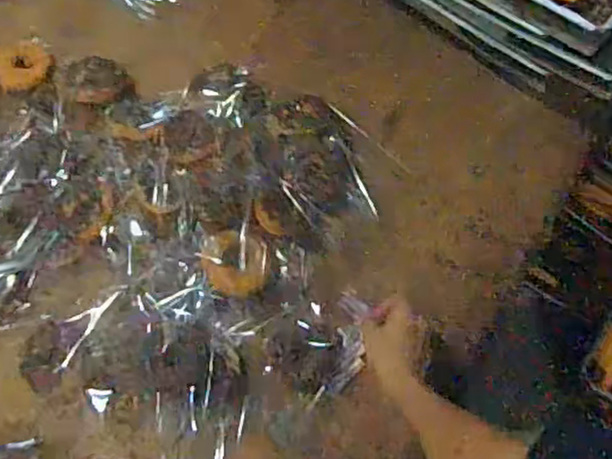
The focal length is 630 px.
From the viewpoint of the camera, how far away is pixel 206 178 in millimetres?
861

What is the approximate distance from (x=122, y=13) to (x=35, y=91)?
0.652ft

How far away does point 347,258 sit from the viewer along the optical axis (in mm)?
894

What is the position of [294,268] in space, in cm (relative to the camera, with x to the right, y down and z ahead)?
(-1.2, 5.2, 88.3)

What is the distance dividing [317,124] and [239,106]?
0.116 m

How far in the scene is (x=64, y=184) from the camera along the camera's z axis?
90.5 cm

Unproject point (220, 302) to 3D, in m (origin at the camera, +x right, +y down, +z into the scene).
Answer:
(-0.108, 0.093, 0.862)

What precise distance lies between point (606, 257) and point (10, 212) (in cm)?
86.6

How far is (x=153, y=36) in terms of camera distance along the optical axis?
3.496 feet

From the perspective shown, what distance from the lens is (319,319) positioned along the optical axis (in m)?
0.869

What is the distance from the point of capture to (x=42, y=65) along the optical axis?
1028mm

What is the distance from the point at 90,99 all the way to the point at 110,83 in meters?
0.042

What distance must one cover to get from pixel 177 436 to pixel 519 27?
2.314 ft

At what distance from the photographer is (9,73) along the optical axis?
1.025 m

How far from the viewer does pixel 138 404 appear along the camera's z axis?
0.865 metres

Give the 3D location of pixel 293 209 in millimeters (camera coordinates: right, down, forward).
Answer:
(-15, -30, 881)

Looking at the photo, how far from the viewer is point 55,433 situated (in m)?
0.875

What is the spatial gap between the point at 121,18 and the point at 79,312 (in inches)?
19.32
